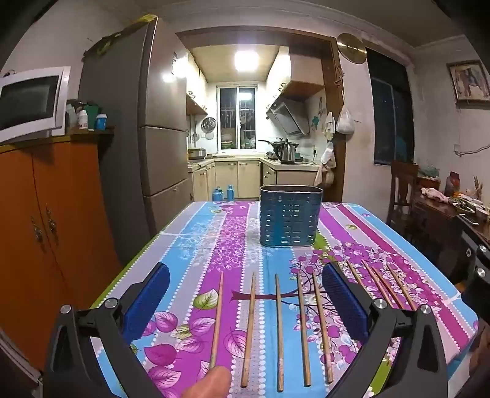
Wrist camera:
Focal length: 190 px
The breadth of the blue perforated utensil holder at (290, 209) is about 5.7 in.
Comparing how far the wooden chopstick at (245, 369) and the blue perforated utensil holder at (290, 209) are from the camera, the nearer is the wooden chopstick.
